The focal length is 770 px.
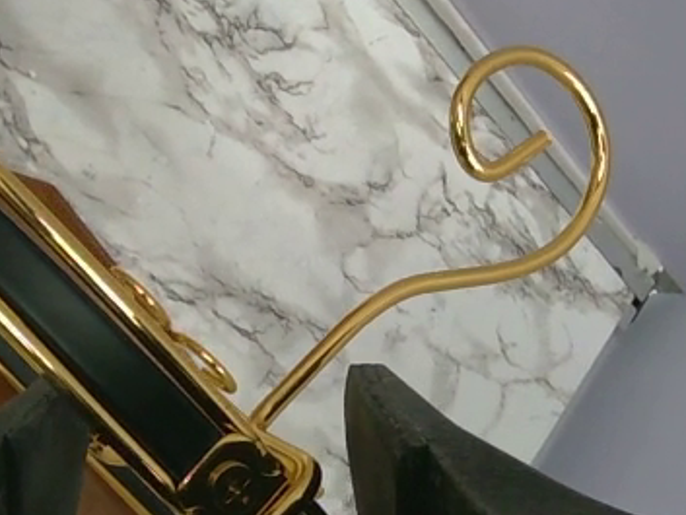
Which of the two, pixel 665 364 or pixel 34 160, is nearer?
pixel 34 160

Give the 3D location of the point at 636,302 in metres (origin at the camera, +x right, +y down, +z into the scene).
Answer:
(0.223, 0.035, 0.612)

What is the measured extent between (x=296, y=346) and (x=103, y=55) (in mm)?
195

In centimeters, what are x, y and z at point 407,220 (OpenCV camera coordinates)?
(3.9, -2.3, 49.2)

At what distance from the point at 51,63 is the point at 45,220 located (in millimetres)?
299

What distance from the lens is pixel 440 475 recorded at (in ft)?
0.30

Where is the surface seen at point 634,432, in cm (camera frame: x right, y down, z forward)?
(20.4, 12.4, 56.1)

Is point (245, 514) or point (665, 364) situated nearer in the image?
point (245, 514)

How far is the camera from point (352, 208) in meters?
0.47

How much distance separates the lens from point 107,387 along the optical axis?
112 mm

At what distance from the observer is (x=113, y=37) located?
399mm

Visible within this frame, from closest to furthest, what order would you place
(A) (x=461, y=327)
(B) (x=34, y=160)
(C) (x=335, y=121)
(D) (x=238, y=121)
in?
(B) (x=34, y=160), (D) (x=238, y=121), (C) (x=335, y=121), (A) (x=461, y=327)

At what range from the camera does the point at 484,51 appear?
1.735ft

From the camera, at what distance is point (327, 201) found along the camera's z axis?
0.46 meters

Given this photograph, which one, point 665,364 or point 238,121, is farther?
point 665,364

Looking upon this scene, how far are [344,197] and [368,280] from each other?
5.3 centimetres

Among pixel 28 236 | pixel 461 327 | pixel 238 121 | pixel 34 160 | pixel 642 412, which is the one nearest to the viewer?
pixel 28 236

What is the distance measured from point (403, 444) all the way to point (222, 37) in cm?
37.0

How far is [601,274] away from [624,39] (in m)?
0.18

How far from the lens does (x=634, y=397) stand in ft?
1.91

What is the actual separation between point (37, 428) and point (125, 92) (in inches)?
12.80

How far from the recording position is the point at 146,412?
0.11 meters

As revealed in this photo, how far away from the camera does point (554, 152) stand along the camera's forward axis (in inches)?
21.99
